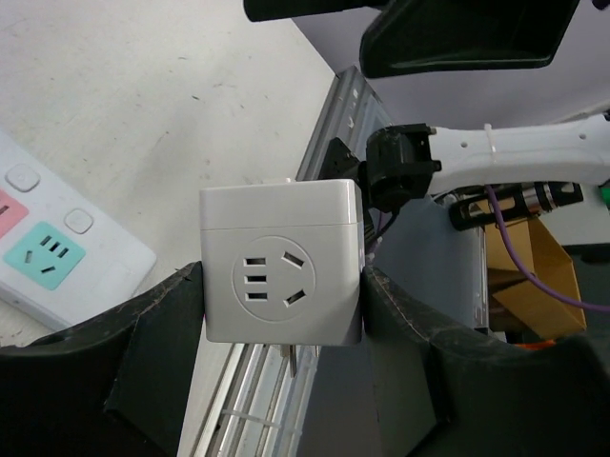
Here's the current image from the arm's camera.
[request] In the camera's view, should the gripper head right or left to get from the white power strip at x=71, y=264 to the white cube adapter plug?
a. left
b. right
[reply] b
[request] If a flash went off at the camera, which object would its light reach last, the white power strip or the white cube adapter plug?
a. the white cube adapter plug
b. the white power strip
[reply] b
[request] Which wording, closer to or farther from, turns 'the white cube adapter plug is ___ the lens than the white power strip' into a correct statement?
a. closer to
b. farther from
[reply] a
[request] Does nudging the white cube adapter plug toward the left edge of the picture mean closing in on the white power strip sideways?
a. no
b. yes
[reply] b
